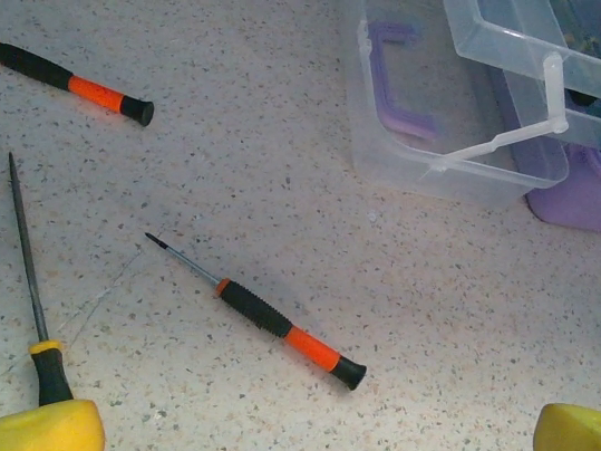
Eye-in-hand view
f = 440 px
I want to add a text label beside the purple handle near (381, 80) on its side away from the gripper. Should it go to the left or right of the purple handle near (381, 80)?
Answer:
right
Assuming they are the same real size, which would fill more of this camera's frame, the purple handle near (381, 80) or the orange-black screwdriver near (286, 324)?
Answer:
the orange-black screwdriver
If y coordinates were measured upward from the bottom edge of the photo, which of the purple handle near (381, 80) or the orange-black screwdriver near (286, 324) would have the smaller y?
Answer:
the orange-black screwdriver
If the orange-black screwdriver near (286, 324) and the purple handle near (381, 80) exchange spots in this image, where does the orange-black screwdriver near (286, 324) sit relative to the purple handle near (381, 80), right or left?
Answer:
right
